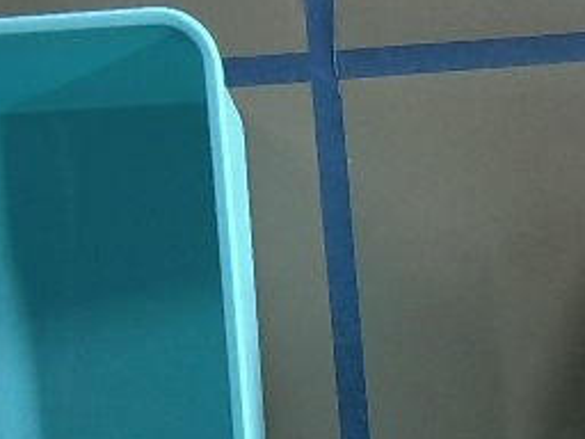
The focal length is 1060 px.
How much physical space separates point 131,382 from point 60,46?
0.128 meters

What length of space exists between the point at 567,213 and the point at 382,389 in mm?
87

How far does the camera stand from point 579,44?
0.355 m

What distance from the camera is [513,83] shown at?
0.356 metres

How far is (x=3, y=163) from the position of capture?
37.0cm

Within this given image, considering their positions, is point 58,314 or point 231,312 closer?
point 231,312

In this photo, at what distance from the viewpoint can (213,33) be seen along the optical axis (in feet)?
1.196

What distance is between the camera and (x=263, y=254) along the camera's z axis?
1.192 feet

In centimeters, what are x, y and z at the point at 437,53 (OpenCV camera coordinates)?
(4.9, -5.6, 35.9)

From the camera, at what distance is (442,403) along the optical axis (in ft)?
1.176

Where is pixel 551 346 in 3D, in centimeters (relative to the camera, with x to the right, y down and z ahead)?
(8.8, 4.3, 35.5)

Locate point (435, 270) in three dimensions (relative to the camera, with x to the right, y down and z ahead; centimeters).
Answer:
(4.8, 1.7, 35.9)

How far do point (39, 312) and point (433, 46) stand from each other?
0.520 feet

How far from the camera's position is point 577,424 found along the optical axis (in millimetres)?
355

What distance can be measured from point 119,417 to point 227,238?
0.411 feet

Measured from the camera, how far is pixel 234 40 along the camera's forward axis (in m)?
0.364

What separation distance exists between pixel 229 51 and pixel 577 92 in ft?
0.386

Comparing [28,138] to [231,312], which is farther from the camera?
[28,138]

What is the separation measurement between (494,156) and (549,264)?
0.135 ft

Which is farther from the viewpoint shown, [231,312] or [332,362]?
[332,362]

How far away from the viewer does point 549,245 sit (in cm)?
35.5
